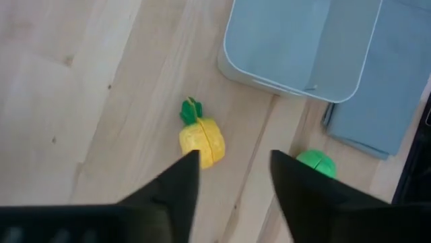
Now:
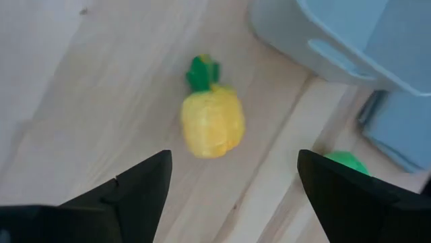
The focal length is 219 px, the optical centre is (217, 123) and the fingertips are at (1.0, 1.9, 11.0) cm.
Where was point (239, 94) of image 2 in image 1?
[219, 121]
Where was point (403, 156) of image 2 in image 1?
[370, 146]
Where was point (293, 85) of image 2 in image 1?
[262, 105]
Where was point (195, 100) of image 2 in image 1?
[186, 131]
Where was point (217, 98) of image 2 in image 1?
[201, 126]
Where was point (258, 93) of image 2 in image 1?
[236, 116]
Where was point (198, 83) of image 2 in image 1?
[188, 119]
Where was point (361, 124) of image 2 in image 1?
[325, 126]
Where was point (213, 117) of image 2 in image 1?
[200, 140]
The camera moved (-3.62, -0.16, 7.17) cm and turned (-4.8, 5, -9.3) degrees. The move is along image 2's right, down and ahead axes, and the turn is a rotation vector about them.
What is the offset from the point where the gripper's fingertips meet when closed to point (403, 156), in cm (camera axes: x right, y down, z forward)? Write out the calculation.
Match in image 1: (370, 146)
Lens distortion: small
Corrected for the turn = (370, 146) rotated by (4.8, -5, 9.3) degrees = (338, 148)
Disparity in x = 338 - 403 = -65 px
Pixels from centre = 338 - 217 = 121 px
Depth = (focal length * move right - pixels from centre * move ahead) / disparity = (219 * (-3.62) - 121 * 7.17) / (-65) = (-792.78 - 867.57) / (-65) = -1660.35 / (-65) = 25.5 cm
Right of the camera: about 22.1 cm
Down from the camera: about 3.8 cm
Offset = (right, down, depth) - fingertips = (22.1, 3.8, 25.5) - (1.0, 1.9, 11.0) = (21.1, 1.9, 14.5) cm
Would the fingertips close on that exact spot? no
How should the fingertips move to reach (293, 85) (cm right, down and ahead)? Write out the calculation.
Match in image 1: (262, 105)
Lens distortion: small
Corrected for the turn = (262, 105) rotated by (4.8, -5, 9.3) degrees = (247, 93)
Disparity in x = 247 - 293 = -46 px
Pixels from centre = 247 - 217 = 30 px
Depth = (focal length * move right - pixels from centre * move ahead) / disparity = (219 * (-3.62) - 30 * 7.17) / (-46) = (-792.78 - 215.1) / (-46) = -1007.88 / (-46) = 21.9 cm
Right of the camera = (x - centre x) * depth / focal length = (293 - 217) * 21.9 / 219 = 7.6 cm
Down from the camera = (y - centre y) * depth / focal length = (85 - 123) * 21.9 / 219 = -3.8 cm
Offset = (right, down, depth) - fingertips = (7.6, -3.8, 21.9) - (1.0, 1.9, 11.0) = (6.6, -5.7, 10.9) cm
Would the fingertips close on that exact spot? no
